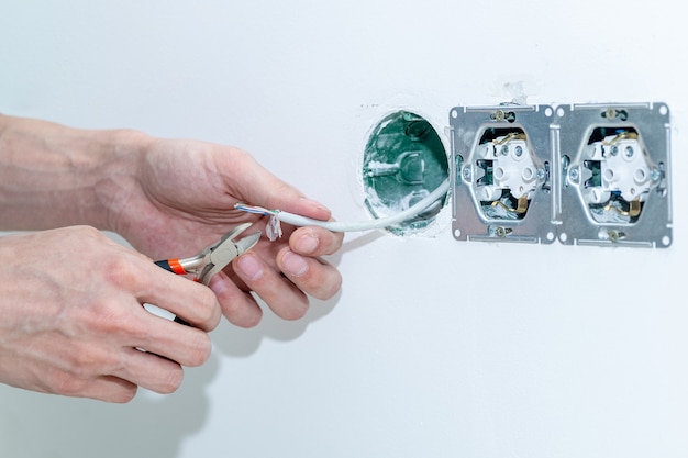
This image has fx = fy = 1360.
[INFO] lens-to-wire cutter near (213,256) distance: 77 cm.
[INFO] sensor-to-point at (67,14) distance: 92 cm.
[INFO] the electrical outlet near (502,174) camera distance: 74 cm.
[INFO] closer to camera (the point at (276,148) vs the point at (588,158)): The point at (588,158).
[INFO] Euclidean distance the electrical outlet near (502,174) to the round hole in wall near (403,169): 9 cm.
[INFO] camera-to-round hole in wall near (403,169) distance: 81 cm.
